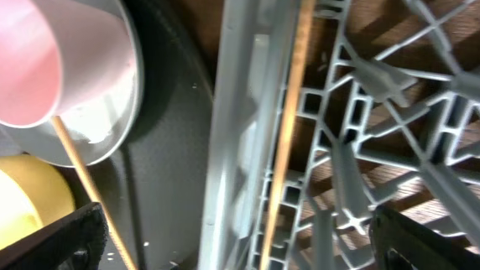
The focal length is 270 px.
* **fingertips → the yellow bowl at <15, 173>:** 24.4 centimeters
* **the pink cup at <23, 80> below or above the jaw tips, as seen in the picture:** above
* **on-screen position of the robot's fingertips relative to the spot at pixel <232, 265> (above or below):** above
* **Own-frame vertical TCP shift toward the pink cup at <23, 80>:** up
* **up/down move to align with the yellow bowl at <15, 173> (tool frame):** down: 7.4 centimeters
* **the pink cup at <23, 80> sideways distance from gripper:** left: 13.5 centimeters
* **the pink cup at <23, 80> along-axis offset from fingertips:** 9.4 centimeters
